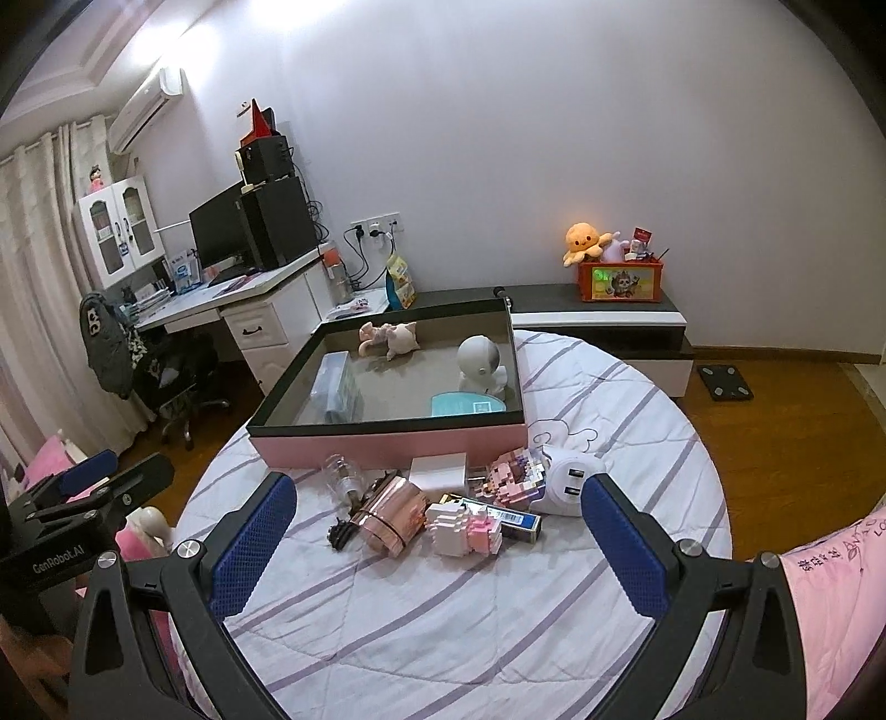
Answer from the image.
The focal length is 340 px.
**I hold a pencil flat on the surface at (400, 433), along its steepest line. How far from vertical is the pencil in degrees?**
9

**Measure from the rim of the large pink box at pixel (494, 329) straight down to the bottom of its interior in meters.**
0.051

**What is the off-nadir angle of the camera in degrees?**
58

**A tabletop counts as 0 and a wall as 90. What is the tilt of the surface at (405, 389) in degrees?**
1

